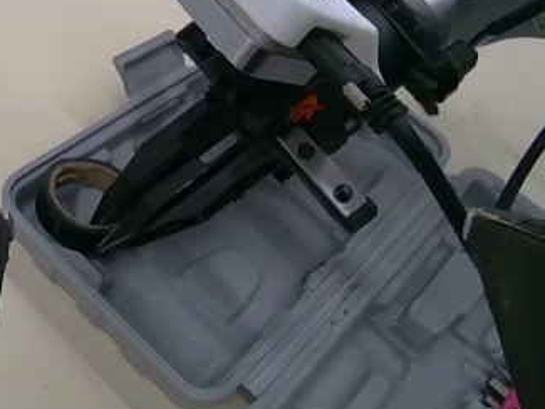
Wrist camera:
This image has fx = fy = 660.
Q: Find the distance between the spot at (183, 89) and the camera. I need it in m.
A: 0.313m
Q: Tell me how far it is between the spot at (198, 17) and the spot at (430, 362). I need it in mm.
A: 174mm
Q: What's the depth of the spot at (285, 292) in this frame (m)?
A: 0.281m
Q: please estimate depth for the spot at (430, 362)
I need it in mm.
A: 285mm
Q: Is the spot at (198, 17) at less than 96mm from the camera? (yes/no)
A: no
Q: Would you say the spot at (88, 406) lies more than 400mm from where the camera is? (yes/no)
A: no
